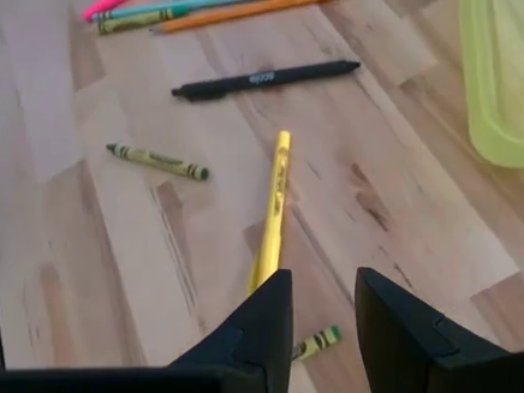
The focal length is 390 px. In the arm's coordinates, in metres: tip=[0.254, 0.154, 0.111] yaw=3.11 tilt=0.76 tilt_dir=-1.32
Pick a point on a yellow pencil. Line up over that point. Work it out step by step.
Yellow pencil: pixel (272, 215)
Going straight down, the gripper lands at: (359, 326)
Gap right in the picture ≈ -0.048 m
Gap up in the picture ≈ 0.068 m
Picture right, in the arm's axes = (cos(yaw), sin(yaw)) = (cos(3.11), sin(3.11)) = (-1.000, 0.032)
Picture up, in the arm's axes = (-sin(yaw), cos(yaw)) = (-0.032, -1.000)
Move = gap right * picture right + gap up * picture up = -0.048 * (-1.000, 0.032) + 0.068 * (-0.032, -1.000) = (0.046, -0.070) m
Goal = tip + move = (0.254, 0.154) + (0.046, -0.070) = (0.300, 0.084) m
Length of the move = sqrt(0.046^2 + (-0.070)^2) = 0.084 m
Lined up to begin with (within 0.02 m)? 0.084 >= 0.02, so no
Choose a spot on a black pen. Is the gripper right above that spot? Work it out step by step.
Black pen: pixel (267, 79)
Going straight down, the gripper lands at: (359, 326)
Gap right in the picture ≈ -0.054 m
Gap up in the picture ≈ 0.175 m
Picture right, in the arm's axes = (cos(yaw), sin(yaw)) = (cos(3.11), sin(3.11)) = (-1.000, 0.032)
Picture up, in the arm's axes = (-sin(yaw), cos(yaw)) = (-0.032, -1.000)
Move = gap right * picture right + gap up * picture up = -0.054 * (-1.000, 0.032) + 0.175 * (-0.032, -1.000) = (0.048, -0.177) m
Goal = tip + move = (0.254, 0.154) + (0.048, -0.177) = (0.302, -0.023) m
Length of the move = sqrt(0.048^2 + (-0.177)^2) = 0.183 m
Lined up (within 0.02 m)? 0.183 >= 0.02, so no
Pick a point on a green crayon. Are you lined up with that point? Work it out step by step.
Green crayon: pixel (159, 161)
Going straight down, the gripper lands at: (359, 326)
Gap right in the picture ≈ -0.133 m
Gap up in the picture ≈ 0.117 m
Picture right, in the arm's axes = (cos(yaw), sin(yaw)) = (cos(3.11), sin(3.11)) = (-1.000, 0.032)
Picture up, in the arm's axes = (-sin(yaw), cos(yaw)) = (-0.032, -1.000)
Move = gap right * picture right + gap up * picture up = -0.133 * (-1.000, 0.032) + 0.117 * (-0.032, -1.000) = (0.129, -0.121) m
Goal = tip + move = (0.254, 0.154) + (0.129, -0.121) = (0.383, 0.033) m
Length of the move = sqrt(0.129^2 + (-0.121)^2) = 0.177 m
Lined up (within 0.02 m)? 0.177 >= 0.02, so no
